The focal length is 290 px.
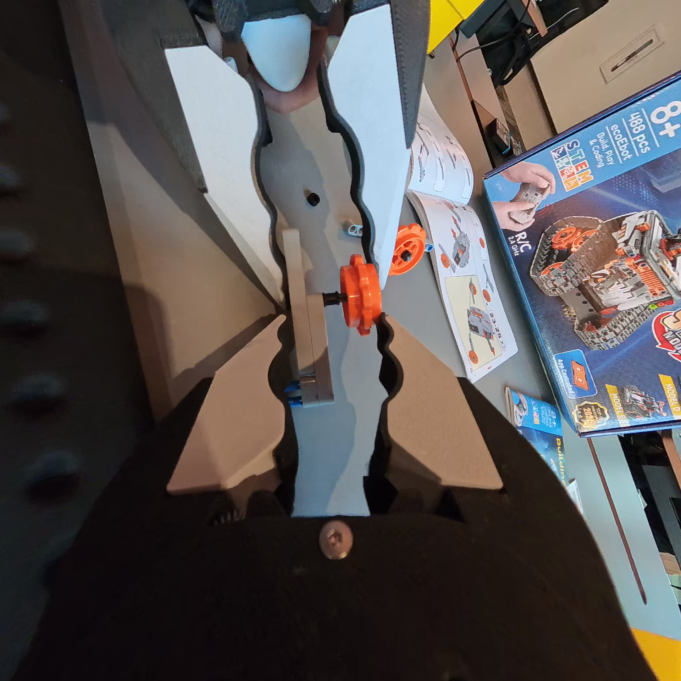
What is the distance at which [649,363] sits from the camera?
0.289 metres

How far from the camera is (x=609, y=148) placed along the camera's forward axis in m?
0.286

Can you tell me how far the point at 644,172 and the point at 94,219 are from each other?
436mm

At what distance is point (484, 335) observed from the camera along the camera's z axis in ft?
0.946

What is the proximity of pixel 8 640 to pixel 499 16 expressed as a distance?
9.209 ft

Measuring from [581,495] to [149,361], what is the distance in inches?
18.52

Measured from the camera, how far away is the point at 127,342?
0.097 meters

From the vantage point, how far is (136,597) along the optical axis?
0.044 m

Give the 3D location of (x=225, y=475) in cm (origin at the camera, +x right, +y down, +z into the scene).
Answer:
(-2.6, 3.0, 6.4)

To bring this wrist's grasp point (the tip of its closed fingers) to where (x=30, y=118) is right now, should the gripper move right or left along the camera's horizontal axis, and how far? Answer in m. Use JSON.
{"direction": "left", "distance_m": 0.098}

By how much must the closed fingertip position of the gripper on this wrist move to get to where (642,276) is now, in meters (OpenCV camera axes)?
(0.302, -0.051, 0.131)

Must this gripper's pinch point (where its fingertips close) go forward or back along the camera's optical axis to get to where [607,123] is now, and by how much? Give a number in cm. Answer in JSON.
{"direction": "forward", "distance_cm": 13.1}

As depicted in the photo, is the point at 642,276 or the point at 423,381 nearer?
the point at 423,381

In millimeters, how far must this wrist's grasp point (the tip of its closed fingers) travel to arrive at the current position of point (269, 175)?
97

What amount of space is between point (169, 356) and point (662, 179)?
17.24 inches

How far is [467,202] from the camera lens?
339 mm

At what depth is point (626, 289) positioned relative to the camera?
0.954 ft

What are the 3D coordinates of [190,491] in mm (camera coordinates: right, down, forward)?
(-32, 33, 62)

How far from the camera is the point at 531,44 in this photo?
197.3 cm

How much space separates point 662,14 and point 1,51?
8305mm

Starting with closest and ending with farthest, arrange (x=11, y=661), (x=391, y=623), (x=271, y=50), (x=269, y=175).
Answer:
(x=391, y=623)
(x=11, y=661)
(x=271, y=50)
(x=269, y=175)

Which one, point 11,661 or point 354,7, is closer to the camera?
point 11,661

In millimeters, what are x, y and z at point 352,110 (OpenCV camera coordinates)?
(4, -84, 104)

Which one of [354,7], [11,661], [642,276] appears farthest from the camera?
[642,276]

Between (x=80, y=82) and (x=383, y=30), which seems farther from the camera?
(x=80, y=82)

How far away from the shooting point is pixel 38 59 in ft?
0.321

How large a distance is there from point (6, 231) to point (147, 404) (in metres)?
0.063
